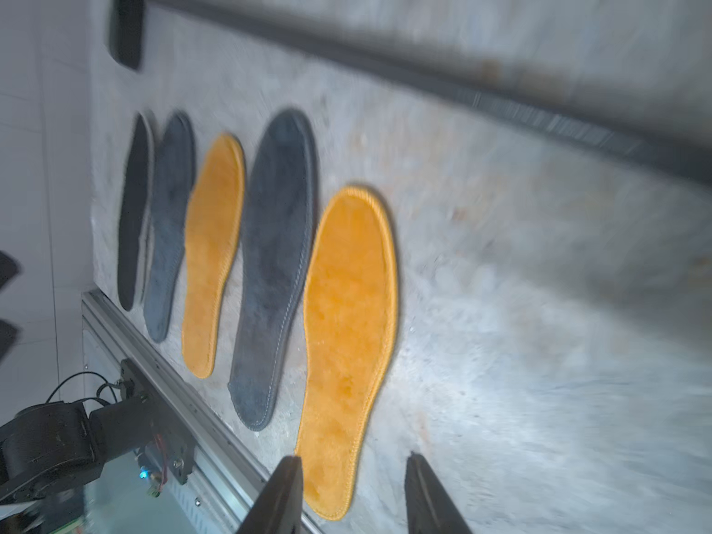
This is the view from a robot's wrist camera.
1. Please say distance from gripper finger tip until the orange-yellow fuzzy insole at x=350, y=295. Answer in inches. Round it. Just the number.
5
